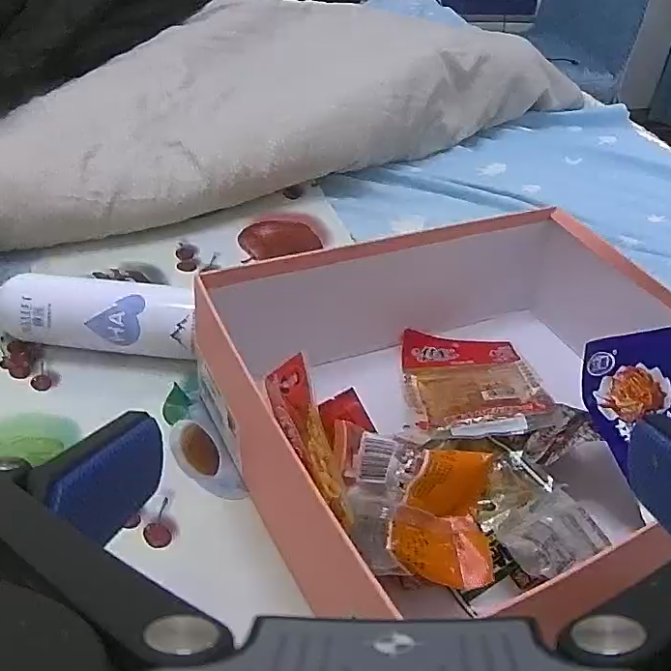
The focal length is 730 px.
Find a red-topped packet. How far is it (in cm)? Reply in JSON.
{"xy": [467, 370], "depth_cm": 58.3}
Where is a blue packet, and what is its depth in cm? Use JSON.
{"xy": [636, 380], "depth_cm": 51.7}
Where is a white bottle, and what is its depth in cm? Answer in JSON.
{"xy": [90, 317], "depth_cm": 53.4}
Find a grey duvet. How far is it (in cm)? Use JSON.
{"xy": [167, 129], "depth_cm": 74.2}
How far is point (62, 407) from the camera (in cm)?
50.7
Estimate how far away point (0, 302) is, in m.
0.529
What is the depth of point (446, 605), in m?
0.392
